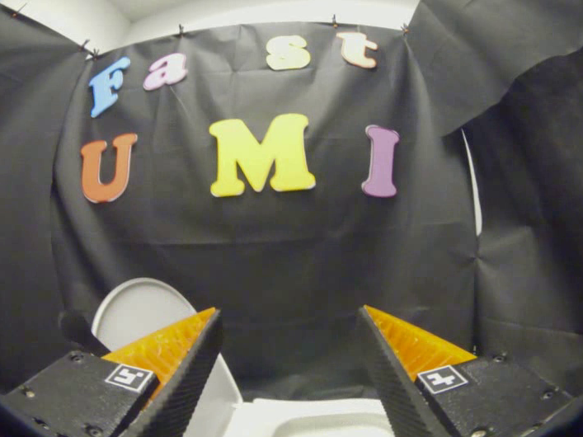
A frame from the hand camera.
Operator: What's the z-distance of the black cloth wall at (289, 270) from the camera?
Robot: 100.3 cm
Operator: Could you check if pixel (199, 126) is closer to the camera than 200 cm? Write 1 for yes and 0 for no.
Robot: 1
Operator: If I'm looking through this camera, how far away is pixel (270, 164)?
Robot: 96.0 cm
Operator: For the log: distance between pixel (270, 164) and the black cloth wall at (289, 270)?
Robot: 46.5 cm
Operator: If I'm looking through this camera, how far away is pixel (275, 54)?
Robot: 98.5 cm
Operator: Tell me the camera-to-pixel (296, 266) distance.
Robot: 100.4 cm
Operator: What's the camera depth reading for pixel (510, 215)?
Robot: 70.9 cm
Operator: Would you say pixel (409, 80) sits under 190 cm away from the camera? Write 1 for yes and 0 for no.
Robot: 1
